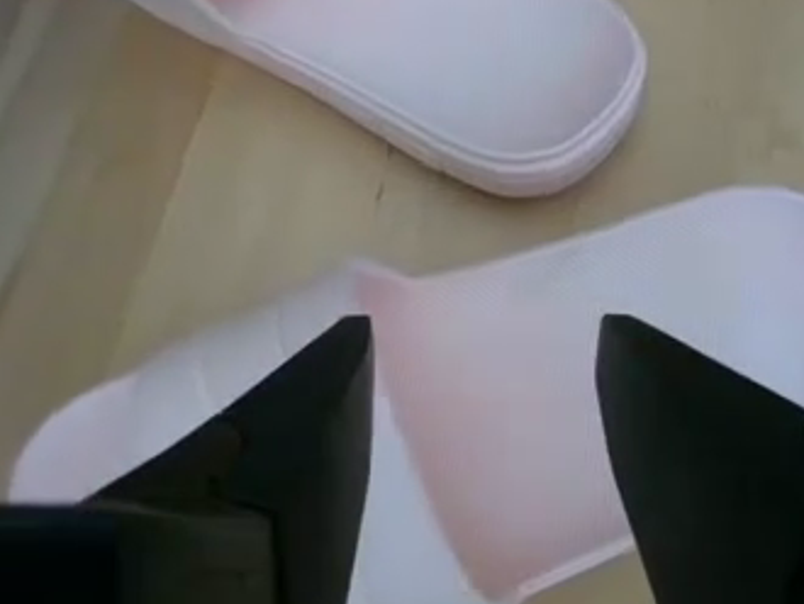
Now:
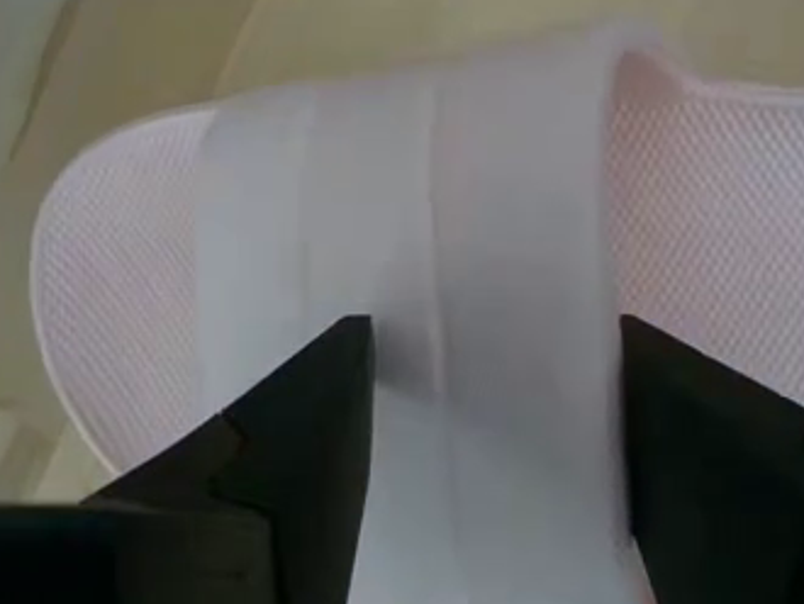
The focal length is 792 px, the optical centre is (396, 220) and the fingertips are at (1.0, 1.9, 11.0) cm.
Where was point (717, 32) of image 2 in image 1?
[433, 262]
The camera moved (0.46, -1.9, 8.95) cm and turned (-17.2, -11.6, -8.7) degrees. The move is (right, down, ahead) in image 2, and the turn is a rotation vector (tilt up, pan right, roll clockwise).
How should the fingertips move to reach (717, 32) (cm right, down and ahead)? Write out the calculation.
In image 1: (433, 262)
Lens distortion: small
Without the rotation = (433, 262) rotated by (17.2, 11.6, 8.7) degrees = (613, 36)
Parallax in x = 613 − 717 = -104 px
Pixels from centre = 613 − 396 = 217 px
Depth = (focal length × move right − pixels from centre × move ahead) ÷ parallax = (792 × 0.46 − 217 × 8.95) ÷ (-104) = (364.32 − 1942.15) ÷ (-104) = -1577.83 ÷ (-104) = 15.2 cm
Right of the camera = (x − centre x) × depth ÷ focal length = (717 − 396) × 15.2 ÷ 792 = 6.2 cm
Down from the camera = (y − centre y) × depth ÷ focal length = (32 − 220) × 15.2 ÷ 792 = -3.6 cm
From the fingertips = (right, down, depth) − fingertips = (6.2, -3.6, 15.2) − (1.0, 1.9, 11.0) = (5.2, -5.5, 4.2) cm
Would the fingertips close on that exact spot? no
